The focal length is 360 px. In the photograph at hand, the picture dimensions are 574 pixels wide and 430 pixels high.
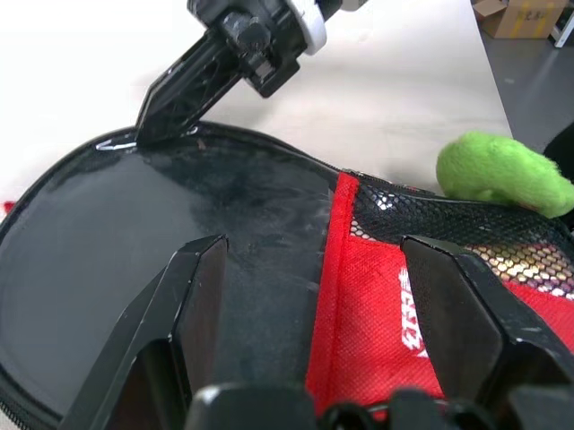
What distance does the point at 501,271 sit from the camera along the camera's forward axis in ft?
0.549

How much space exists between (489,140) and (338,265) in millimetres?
103

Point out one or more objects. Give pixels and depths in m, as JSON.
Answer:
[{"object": "red panel", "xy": [367, 322], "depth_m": 0.147}]

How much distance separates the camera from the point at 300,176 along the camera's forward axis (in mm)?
205

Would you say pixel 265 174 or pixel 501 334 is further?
pixel 265 174

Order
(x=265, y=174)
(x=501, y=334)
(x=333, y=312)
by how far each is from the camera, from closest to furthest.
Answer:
(x=501, y=334), (x=333, y=312), (x=265, y=174)

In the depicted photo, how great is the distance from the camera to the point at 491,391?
64 millimetres

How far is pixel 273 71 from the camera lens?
200 millimetres

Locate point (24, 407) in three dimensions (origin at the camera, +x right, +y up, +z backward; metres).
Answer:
(-0.088, -0.064, -0.117)

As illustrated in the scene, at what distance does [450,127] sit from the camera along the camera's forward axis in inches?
10.80

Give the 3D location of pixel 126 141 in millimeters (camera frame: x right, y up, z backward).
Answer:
(-94, 44, -208)

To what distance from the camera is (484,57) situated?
1.188ft

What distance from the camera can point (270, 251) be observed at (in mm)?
176

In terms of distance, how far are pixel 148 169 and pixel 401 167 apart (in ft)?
0.522

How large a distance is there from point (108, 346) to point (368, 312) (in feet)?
0.369

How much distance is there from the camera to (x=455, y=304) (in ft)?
0.239

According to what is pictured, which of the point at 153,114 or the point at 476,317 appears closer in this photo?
the point at 476,317

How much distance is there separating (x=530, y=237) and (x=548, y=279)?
2.2 cm
